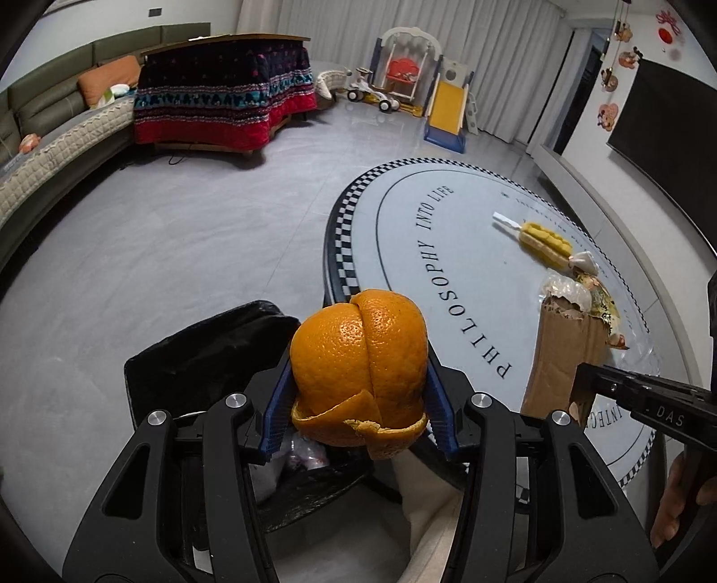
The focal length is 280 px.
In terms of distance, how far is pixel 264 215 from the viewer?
1.003 meters

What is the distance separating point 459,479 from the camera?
0.185 metres

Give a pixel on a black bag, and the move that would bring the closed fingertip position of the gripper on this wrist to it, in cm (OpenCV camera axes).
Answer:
(202, 359), offset (-28.0, 9.6, 29.0)

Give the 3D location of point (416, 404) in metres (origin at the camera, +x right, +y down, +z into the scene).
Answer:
(0.021, 0.043, 0.094)

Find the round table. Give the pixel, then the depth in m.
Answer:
[471, 215], 0.468 m

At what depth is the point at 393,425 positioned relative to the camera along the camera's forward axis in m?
0.089

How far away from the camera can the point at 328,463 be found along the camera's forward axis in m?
0.456

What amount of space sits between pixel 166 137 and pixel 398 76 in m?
2.640

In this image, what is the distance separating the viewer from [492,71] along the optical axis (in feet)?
7.986

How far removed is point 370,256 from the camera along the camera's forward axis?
0.335 m

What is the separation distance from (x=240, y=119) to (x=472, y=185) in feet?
3.551

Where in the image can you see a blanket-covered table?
(224, 98)

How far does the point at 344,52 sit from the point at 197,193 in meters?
3.090

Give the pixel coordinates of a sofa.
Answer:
[54, 134]

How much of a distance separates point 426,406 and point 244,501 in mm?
71

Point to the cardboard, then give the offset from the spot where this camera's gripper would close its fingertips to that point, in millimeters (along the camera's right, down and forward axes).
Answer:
(560,354), offset (119, 6, -2)

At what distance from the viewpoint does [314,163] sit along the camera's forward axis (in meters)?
1.362

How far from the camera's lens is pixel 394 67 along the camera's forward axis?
2467 millimetres

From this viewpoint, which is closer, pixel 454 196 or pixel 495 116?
pixel 454 196

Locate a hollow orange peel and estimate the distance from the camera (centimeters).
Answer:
(359, 359), 9.1 centimeters

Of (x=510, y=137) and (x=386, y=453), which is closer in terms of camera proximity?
(x=386, y=453)

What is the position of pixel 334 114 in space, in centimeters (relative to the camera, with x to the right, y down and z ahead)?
(-23.0, -148.7, 207.6)

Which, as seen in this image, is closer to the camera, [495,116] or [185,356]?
[185,356]
